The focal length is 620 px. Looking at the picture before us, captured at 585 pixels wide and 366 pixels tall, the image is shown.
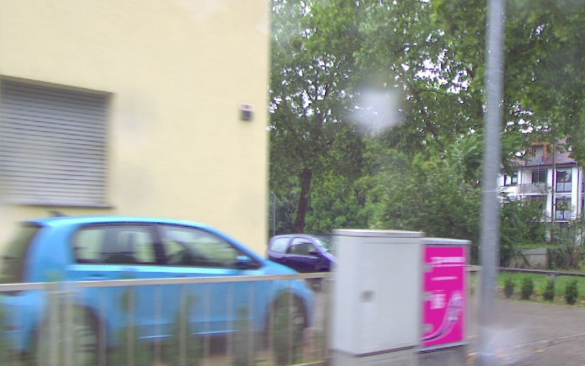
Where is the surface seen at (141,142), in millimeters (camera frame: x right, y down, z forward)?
(-2077, -521, 8953)

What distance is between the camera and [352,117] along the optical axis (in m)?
35.3

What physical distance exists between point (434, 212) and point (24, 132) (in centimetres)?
1366

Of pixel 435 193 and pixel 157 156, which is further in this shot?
pixel 435 193

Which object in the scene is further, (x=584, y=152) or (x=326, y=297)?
(x=584, y=152)

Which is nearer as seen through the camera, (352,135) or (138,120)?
(138,120)

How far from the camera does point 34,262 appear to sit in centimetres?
580

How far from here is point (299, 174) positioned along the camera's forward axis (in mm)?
43251

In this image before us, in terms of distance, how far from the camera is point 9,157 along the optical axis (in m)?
8.20

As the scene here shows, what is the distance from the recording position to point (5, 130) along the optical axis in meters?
8.19

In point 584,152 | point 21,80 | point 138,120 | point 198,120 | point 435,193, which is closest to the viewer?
point 21,80

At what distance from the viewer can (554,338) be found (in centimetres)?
753

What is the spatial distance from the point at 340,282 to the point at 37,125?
16.8 ft

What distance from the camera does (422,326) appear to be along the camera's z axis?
536 centimetres

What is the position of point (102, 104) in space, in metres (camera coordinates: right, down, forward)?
(-2.58, -1.01, 8.94)

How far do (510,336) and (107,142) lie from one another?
19.8ft

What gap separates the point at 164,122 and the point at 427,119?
864 inches

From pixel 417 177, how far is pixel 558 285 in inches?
239

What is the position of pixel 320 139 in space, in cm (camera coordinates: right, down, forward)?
(177, -250, 3783)

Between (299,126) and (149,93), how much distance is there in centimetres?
2781

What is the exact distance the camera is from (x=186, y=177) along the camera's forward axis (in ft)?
30.7

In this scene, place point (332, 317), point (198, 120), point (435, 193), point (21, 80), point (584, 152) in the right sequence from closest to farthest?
point (332, 317)
point (21, 80)
point (198, 120)
point (435, 193)
point (584, 152)

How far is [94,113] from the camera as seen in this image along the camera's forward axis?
8.89 m
